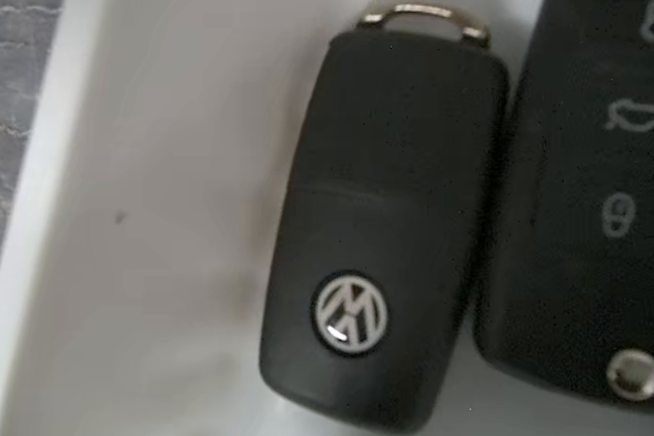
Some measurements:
Can I get the width of the black car key?
Answer: About 32 millimeters, judging by the image.
Of the black car key and the white rounded plastic storage box, which one is farther from the camera?
Answer: I think the black car key.
Estimate, in the real 3D scene, the distance from the black car key at pixel x=376, y=255 to the white rounded plastic storage box at pixel x=65, y=173.
Answer: 53 millimeters
